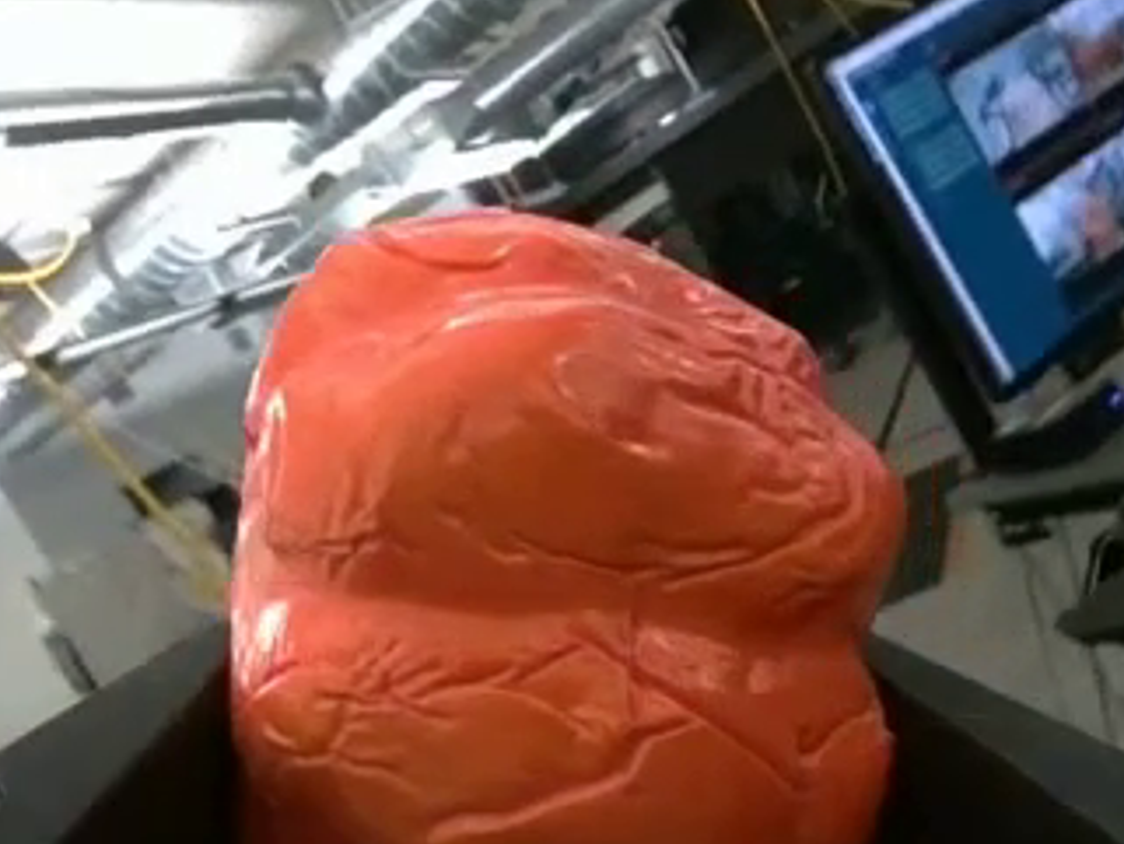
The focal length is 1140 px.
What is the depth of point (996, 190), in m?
1.228
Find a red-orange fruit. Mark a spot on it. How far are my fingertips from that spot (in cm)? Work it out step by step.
Where the fingertips would meet: pixel (541, 692), depth ≈ 11.0 cm
Red-orange fruit: pixel (554, 642), depth ≈ 8.5 cm
Ahead = object depth - fingertip depth = 8.5 - 11.0 = -2.5 cm
Right of the fingertips ≈ -0.1 cm
Down from the fingertips ≈ -0.8 cm
Straight-line distance = √(ahead² + right² + down²) = √((-2.5)² + (-0.1)² + (-0.8)²) = 2.6 cm
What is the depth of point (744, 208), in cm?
541.1
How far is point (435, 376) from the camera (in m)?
0.088
